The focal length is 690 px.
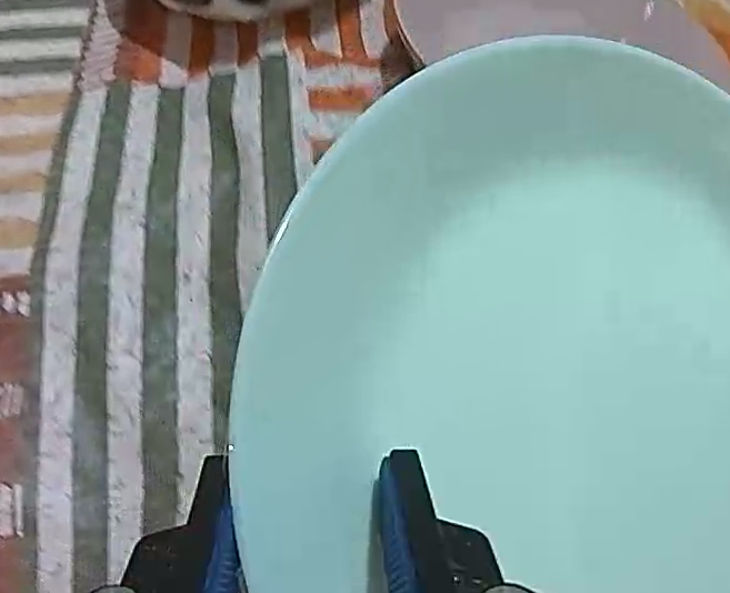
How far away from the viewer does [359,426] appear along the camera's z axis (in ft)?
0.40

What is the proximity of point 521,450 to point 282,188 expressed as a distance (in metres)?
0.14

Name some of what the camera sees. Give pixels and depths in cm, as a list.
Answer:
- mint green plate (553, 361): 14.4 cm

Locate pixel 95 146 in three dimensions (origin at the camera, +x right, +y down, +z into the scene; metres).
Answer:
(-0.108, -0.061, 0.256)

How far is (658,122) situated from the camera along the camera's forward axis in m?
0.15

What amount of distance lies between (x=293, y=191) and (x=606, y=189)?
0.12 meters

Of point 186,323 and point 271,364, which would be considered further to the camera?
point 186,323

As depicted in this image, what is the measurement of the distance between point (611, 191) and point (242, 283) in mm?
129

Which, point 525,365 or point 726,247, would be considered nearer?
point 525,365

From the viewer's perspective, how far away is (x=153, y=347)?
22.2cm

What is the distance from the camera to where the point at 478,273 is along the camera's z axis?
0.14 m

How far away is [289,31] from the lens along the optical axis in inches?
11.20

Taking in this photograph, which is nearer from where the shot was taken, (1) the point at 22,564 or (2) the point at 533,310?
(2) the point at 533,310

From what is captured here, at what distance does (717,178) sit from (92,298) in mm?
201

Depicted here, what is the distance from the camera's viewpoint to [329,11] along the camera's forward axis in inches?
11.58

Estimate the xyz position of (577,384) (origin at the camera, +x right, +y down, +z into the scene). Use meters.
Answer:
(0.047, 0.019, 0.145)

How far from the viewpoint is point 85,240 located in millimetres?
234

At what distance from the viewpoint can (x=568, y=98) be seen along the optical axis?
147 mm
